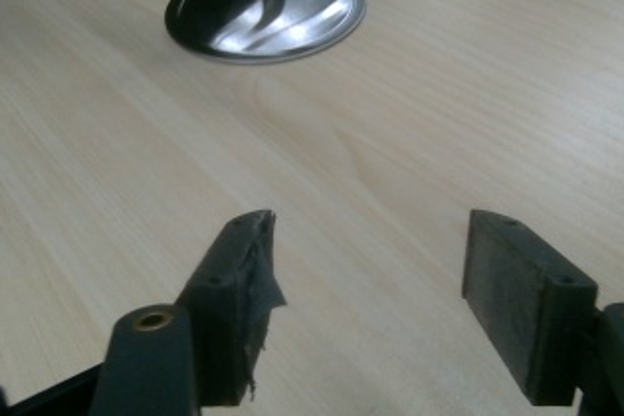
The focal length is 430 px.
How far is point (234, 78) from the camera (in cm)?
28.8
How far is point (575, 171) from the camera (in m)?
0.232
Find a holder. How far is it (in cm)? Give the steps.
Pixel: (264, 12)
Endpoints: (167, 19), (359, 19)
Apparent size = 359 − 167 = 192 px
Actual size ≈ 13.9 cm
Distance from the camera = focal length × actual size / apparent size = 430 × 13.9 / 192 = 31.1 cm
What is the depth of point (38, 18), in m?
0.333
